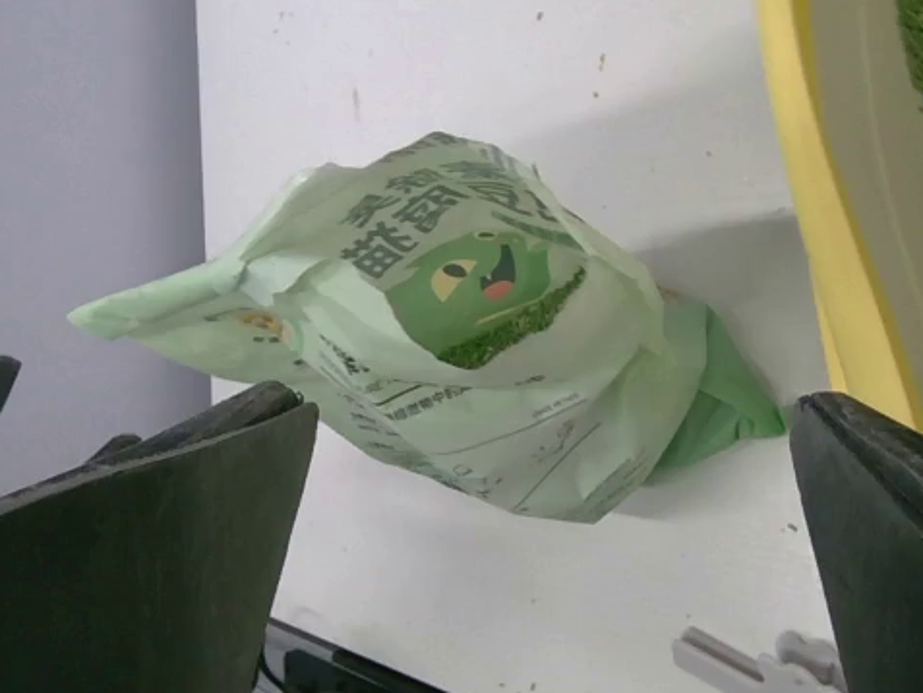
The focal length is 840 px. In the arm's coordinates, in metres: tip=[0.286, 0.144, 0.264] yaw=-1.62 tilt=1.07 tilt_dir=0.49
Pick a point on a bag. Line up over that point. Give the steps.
Bag: at (486, 343)
Going straight down, the gripper lands at: (873, 354)
Error right in the image ≈ -0.081 m
Error up in the image ≈ 0.003 m
Image right, in the arm's axes = (cos(yaw), sin(yaw)) = (cos(-1.62), sin(-1.62)) = (-0.049, -0.999)
Image up, in the arm's axes = (-sin(yaw), cos(yaw)) = (0.999, -0.049)
Move = error right · image right + error up · image up = -0.081 · (-0.049, -0.999) + 0.003 · (0.999, -0.049) = (0.007, 0.081) m
New position = tip + move = (0.286, 0.144) + (0.007, 0.081) = (0.293, 0.225) m
Length of the move = √(0.007² + 0.081²) = 0.081 m
Lined up before the move (within 0.02 m)? 0.081 ≥ 0.02, so no
